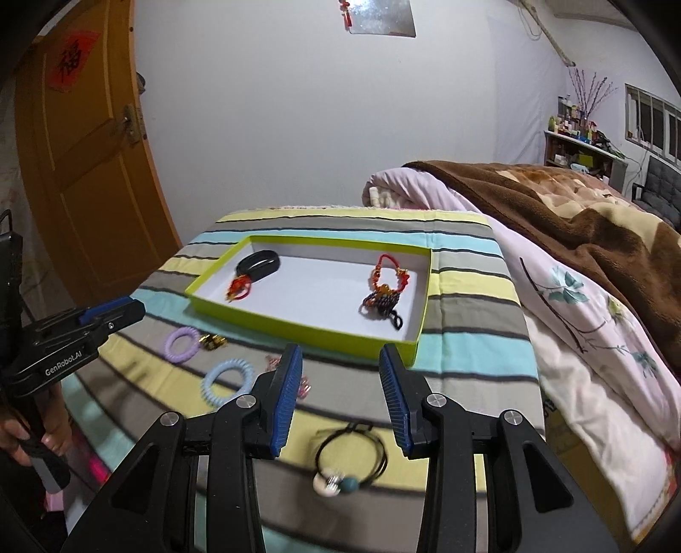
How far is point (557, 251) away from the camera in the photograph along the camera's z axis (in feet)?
1.34

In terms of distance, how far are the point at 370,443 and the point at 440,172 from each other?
684mm

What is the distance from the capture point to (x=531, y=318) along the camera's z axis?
0.35 m

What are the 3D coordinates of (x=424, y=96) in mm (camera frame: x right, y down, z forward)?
(482, -1068, 1138)

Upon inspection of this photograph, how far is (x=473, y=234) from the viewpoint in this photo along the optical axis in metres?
0.38

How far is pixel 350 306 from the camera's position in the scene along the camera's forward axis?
0.924 feet

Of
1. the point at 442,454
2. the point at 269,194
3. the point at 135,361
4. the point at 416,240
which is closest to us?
the point at 442,454

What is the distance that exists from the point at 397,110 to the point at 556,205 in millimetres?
1029

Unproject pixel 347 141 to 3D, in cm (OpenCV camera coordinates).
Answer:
(4.4, -75.9, 122.9)

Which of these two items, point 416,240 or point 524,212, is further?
point 524,212

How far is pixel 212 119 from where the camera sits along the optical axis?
99.5 cm

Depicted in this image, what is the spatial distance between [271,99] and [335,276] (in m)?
1.18

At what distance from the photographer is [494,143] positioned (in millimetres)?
1388

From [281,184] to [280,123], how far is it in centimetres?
33.3

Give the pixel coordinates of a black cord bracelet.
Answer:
(351,457)

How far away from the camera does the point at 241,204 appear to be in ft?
4.26

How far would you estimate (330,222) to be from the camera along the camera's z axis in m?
0.46

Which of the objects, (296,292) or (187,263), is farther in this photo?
(187,263)
